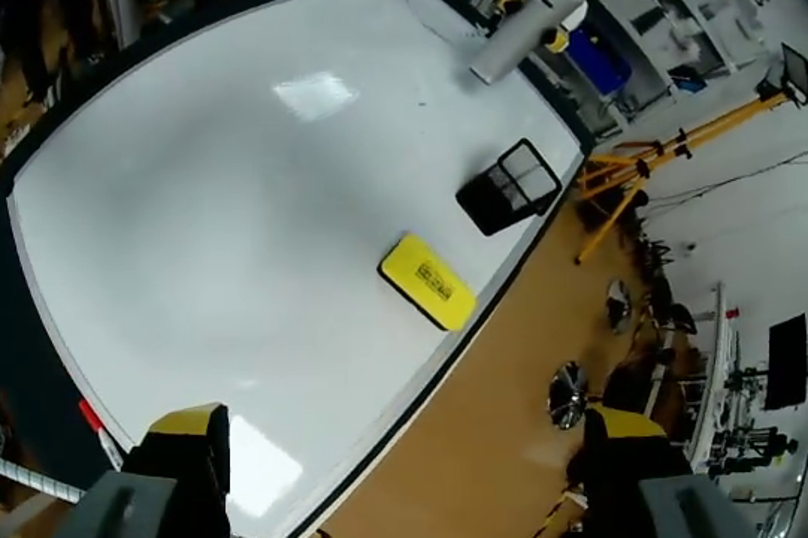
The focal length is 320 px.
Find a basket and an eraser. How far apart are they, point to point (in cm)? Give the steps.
Basket: pixel (511, 184), depth ≈ 32.0 cm
Eraser: pixel (426, 284), depth ≈ 32.7 cm
Difference in the image plane ≈ 14.3 cm
Depth difference = 32.7 - 32.0 = 0.7 cm
Straight-line distance = √(difference in the image plane² + depth difference²) = √(14.3² + 0.7²) = 14.3 cm
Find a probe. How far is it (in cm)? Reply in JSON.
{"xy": [517, 48], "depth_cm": 29.3}
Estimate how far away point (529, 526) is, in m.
1.216
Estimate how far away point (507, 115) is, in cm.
48.2
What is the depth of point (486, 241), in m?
0.404
